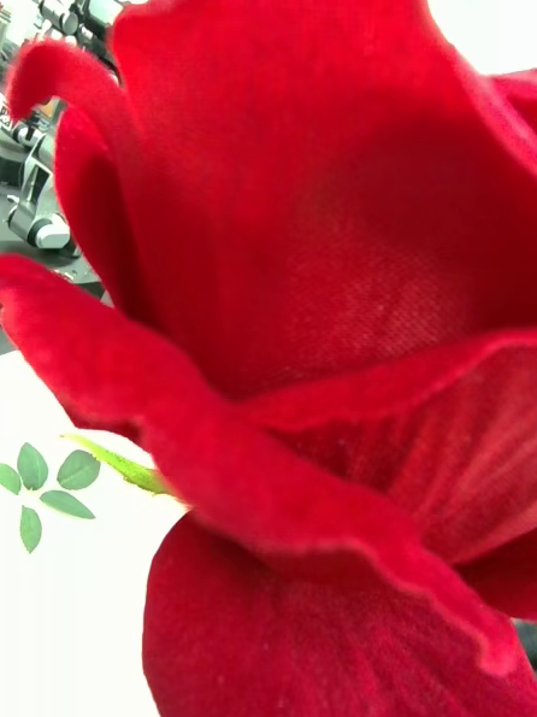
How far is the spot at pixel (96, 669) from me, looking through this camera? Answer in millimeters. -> 367 mm.
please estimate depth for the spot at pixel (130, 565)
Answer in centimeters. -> 46.1 cm.
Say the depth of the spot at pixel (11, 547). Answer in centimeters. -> 40.8 cm.
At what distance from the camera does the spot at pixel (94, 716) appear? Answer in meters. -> 0.340 m.
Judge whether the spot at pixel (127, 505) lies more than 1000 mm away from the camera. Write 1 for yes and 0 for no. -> 0
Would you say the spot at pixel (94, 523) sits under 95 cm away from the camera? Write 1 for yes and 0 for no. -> 1
